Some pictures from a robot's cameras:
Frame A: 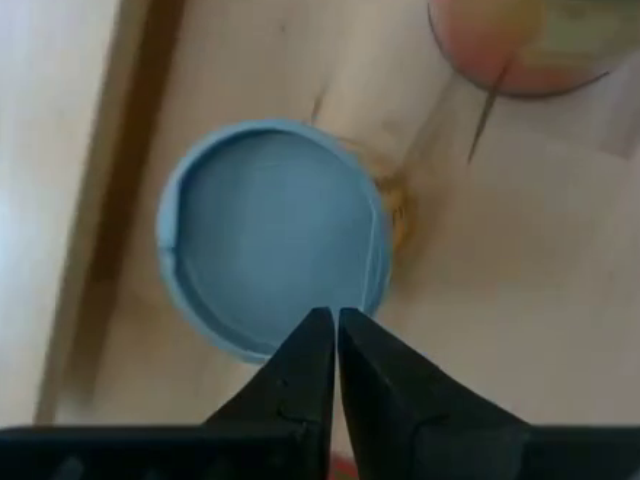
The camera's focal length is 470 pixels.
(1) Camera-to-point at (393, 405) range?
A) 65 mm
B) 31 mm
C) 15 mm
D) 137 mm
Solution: A
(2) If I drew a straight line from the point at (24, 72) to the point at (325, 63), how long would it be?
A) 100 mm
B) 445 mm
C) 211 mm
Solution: A
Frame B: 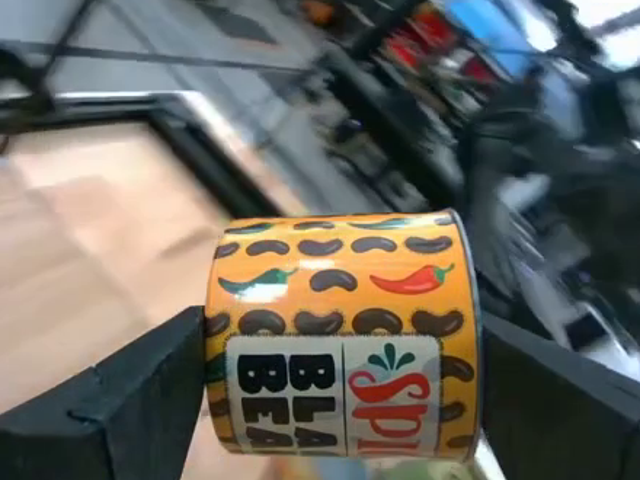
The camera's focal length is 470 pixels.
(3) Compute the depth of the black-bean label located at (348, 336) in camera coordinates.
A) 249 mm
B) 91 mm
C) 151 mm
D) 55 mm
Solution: B
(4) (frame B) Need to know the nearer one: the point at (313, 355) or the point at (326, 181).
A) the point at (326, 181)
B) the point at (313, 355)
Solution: B
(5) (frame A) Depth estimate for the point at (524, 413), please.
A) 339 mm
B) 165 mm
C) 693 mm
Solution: B
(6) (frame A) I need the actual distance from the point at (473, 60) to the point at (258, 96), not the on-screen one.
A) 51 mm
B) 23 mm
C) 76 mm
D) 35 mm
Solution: C
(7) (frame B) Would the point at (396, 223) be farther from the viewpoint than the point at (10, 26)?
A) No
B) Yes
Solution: A
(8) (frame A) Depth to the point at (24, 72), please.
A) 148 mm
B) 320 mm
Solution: A
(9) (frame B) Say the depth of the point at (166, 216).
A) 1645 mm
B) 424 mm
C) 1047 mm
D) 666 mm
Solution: B
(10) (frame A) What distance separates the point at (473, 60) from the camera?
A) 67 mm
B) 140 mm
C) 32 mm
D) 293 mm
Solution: B
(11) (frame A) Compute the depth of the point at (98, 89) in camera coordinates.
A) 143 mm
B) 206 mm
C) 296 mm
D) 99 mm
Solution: A
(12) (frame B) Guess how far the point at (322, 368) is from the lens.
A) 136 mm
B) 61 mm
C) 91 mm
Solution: C
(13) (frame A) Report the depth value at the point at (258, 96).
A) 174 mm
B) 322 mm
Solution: A
